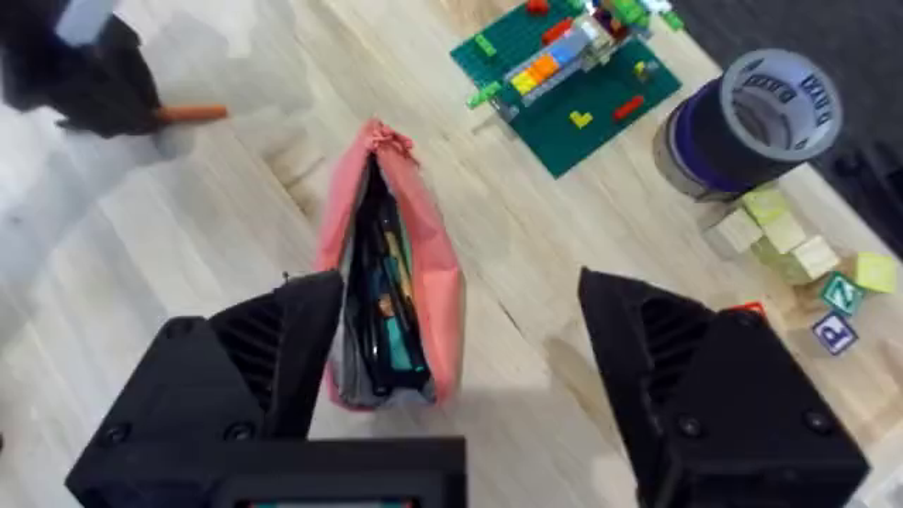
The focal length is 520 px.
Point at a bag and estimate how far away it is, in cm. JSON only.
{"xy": [392, 361], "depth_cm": 39.5}
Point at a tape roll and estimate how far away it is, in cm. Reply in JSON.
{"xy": [759, 120], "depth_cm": 45.2}
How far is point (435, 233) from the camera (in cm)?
37.4
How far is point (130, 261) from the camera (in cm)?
43.9
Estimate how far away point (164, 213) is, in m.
0.449
